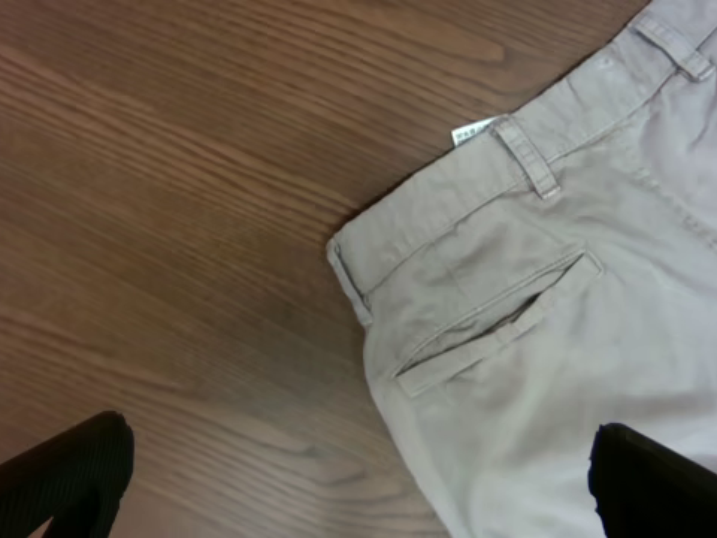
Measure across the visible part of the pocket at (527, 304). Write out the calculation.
Physical span ≈ 14.6 cm
Edge pixels: (402, 386), (596, 260)
Span in the image = √((596 − 402)² + (386 − 260)²) = 231 px
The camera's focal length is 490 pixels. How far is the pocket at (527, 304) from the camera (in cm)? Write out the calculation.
Depth = focal length × physical span / span in the image = 490 × 14.6 / 231 = 31.0 cm
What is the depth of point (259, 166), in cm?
31.3
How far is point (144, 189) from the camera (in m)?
0.320
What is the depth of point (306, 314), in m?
0.319
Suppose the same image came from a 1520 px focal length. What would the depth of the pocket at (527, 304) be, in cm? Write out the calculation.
Depth = focal length × physical span / span in the image = 1520 × 14.6 / 231 = 96.1 cm
